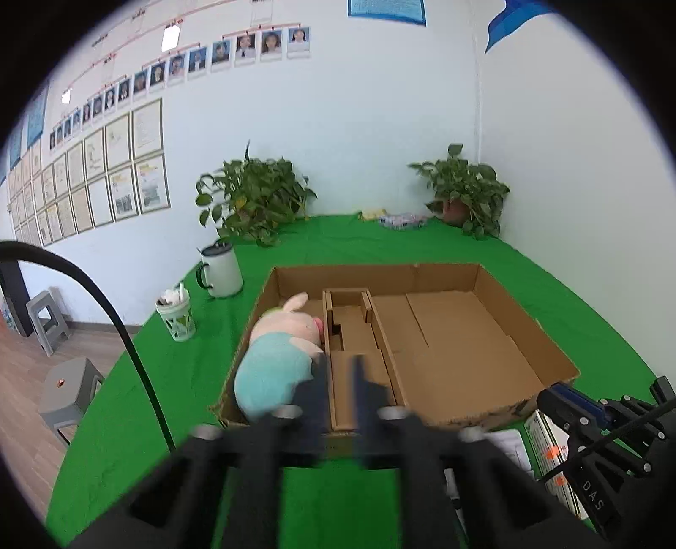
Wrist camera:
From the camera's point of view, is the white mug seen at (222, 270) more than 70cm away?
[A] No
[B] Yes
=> [A]
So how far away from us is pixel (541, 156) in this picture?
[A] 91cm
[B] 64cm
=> [B]
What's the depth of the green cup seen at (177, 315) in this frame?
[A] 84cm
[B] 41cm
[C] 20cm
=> [B]
